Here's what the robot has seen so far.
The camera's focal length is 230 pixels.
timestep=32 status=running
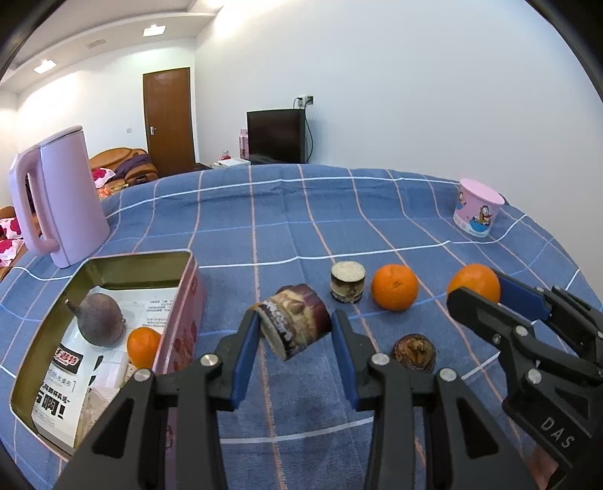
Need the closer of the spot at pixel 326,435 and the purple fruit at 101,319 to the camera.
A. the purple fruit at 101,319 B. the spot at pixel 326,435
B.

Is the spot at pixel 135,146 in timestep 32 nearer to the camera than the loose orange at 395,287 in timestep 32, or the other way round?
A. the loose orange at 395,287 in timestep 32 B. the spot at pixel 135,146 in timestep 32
A.

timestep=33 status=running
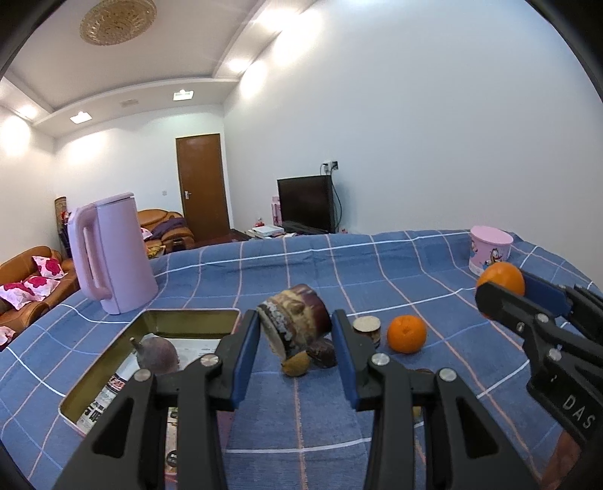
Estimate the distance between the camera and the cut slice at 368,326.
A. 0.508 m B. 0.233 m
B.

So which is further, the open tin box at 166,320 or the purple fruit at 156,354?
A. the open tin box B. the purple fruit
A.

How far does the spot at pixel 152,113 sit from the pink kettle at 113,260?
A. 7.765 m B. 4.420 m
B.

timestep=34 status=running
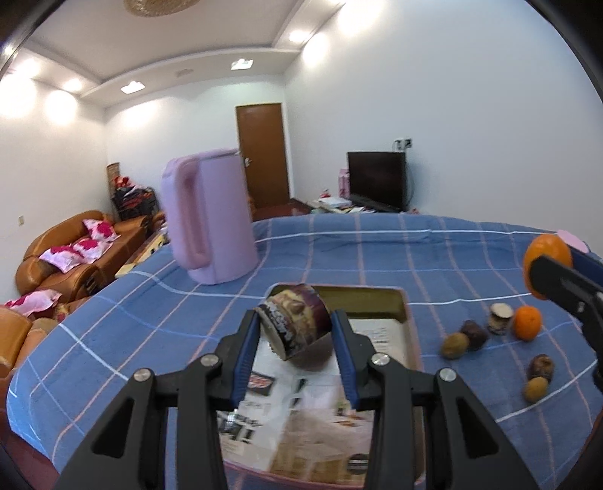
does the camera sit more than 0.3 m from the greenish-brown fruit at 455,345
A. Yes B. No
B.

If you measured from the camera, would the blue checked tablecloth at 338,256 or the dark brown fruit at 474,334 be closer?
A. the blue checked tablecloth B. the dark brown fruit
B.

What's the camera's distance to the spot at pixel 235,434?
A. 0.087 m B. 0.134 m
B.

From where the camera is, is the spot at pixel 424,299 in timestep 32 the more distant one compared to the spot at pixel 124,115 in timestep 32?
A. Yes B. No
B.

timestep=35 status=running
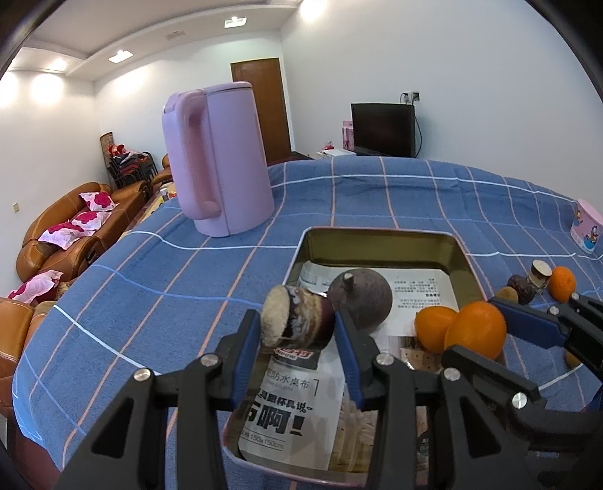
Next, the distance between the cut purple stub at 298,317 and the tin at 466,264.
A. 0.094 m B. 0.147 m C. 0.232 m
B.

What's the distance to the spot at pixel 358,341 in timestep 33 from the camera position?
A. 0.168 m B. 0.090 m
B.

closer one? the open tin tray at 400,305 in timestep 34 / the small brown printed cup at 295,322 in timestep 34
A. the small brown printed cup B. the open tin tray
A.

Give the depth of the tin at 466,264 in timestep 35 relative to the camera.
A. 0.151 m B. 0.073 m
A.

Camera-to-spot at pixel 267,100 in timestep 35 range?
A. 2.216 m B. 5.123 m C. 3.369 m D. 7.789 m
C.

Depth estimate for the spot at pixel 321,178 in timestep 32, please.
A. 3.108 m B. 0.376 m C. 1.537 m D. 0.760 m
B.

